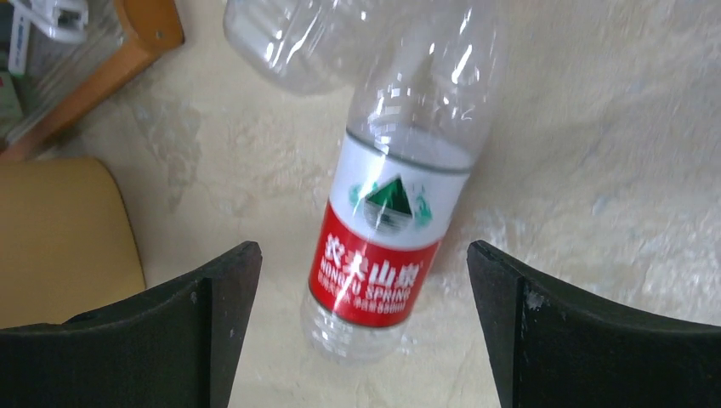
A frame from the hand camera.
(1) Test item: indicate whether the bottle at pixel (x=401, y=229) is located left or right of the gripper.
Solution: Should be right.
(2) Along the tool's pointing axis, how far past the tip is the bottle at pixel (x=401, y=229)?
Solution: Looks like 1.0 centimeters.
